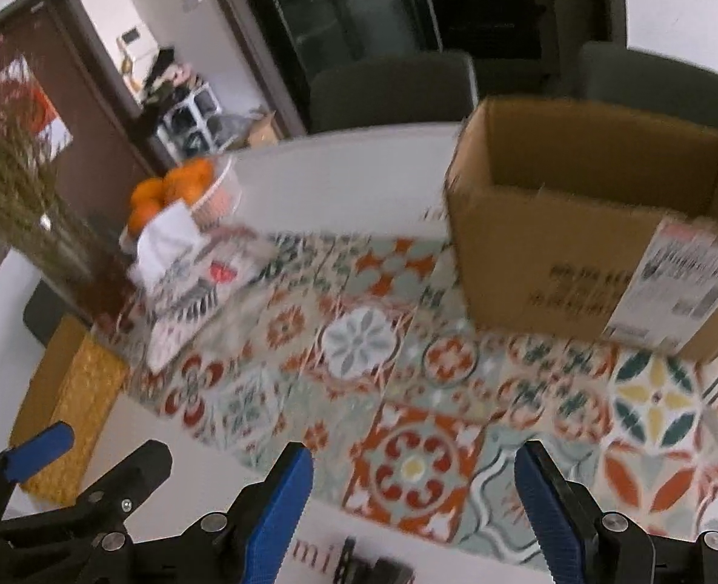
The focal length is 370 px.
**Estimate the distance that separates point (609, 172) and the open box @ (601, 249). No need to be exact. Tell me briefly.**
Measured in 3D, the distance from point (609, 172) to the open box @ (601, 249) is 15 cm.

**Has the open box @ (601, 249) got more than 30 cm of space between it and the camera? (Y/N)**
N

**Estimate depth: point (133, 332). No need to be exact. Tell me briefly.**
Seen from the camera, point (133, 332) lies at a depth of 50 cm.

